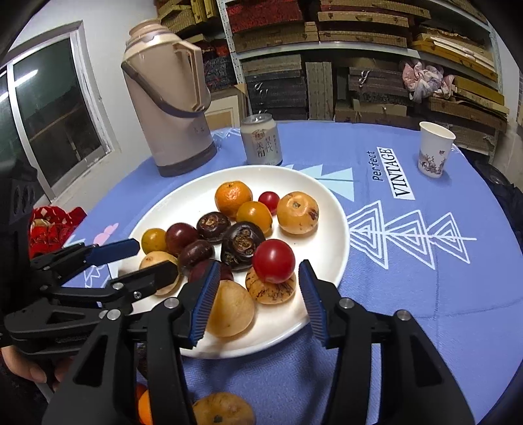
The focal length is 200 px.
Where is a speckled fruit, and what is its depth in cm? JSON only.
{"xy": [271, 288], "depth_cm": 14.1}
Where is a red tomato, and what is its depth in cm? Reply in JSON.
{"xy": [273, 260], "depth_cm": 13.0}
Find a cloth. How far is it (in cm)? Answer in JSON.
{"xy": [408, 294], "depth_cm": 13.7}
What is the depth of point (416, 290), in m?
0.137
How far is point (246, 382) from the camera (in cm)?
11.7
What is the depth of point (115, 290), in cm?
8.6
